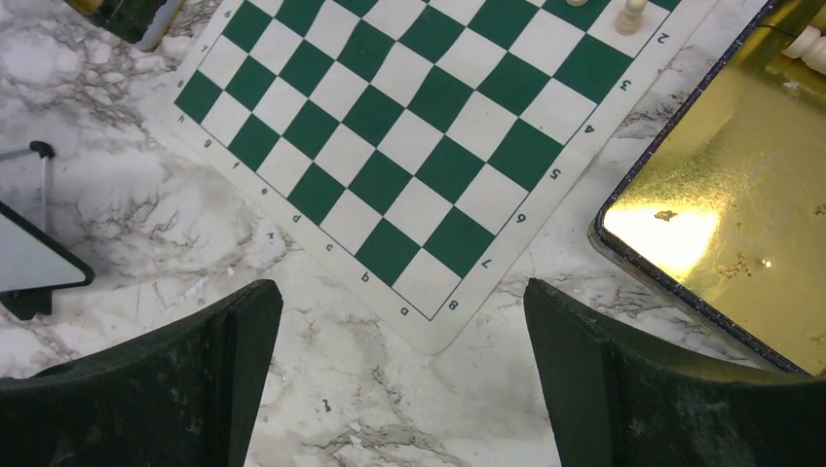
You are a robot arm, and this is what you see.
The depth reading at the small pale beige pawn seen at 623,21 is 275 mm.
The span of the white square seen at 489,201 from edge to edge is 36 mm.
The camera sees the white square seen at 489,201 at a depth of 291 mm.
